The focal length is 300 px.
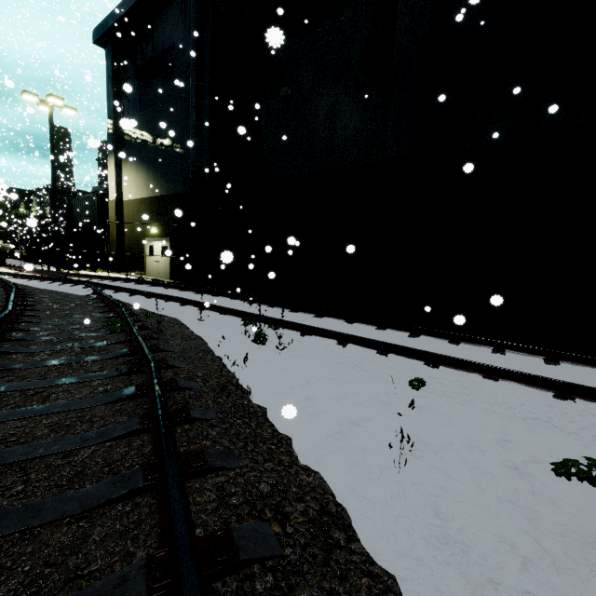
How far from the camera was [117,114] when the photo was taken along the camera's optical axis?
1989 centimetres

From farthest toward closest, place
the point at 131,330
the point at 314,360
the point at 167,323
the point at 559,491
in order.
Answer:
the point at 167,323
the point at 131,330
the point at 314,360
the point at 559,491

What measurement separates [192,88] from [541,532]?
15.6m

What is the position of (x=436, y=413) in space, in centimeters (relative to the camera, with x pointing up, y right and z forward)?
(-142, 171, 368)

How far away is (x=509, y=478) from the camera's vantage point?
2.59 metres

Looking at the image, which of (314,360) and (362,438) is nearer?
(362,438)

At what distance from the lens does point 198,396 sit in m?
3.53

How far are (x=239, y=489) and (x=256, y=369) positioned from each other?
8.57 ft

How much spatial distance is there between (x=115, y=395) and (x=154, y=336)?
2.36m

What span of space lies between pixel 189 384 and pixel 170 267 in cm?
1556

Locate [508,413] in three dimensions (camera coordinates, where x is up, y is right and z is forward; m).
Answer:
(-1.45, 2.65, 3.75)

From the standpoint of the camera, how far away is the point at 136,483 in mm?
2061

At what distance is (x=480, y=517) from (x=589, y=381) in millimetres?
4358

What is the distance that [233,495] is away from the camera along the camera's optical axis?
2084 millimetres

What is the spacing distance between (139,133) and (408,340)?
2077 centimetres

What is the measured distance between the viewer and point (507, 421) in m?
3.57

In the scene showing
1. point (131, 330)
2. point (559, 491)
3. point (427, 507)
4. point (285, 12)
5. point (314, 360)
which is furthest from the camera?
point (285, 12)

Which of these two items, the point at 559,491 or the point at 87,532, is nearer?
the point at 87,532

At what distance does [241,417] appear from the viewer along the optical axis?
3211 millimetres

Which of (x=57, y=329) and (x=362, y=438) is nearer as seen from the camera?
(x=362, y=438)

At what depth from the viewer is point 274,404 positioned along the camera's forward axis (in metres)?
3.65

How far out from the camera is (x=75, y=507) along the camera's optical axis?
6.29 ft

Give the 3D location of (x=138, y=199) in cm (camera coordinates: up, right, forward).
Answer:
(642, -1044, 1948)
